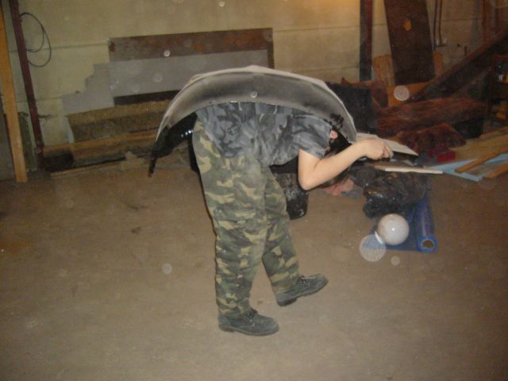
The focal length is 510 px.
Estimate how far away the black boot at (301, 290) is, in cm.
268.4
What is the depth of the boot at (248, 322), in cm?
245.0
